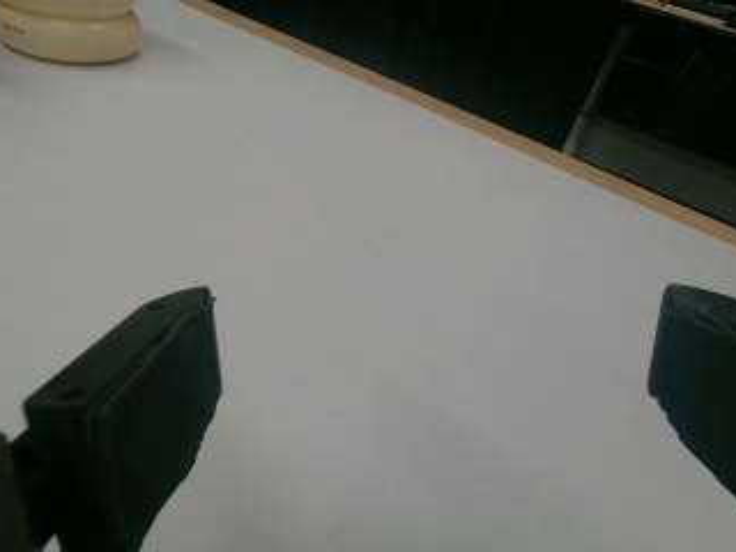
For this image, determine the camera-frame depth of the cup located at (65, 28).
about 37.2 centimetres
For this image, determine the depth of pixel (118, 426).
about 6.2 centimetres
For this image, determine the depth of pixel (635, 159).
about 163.1 centimetres
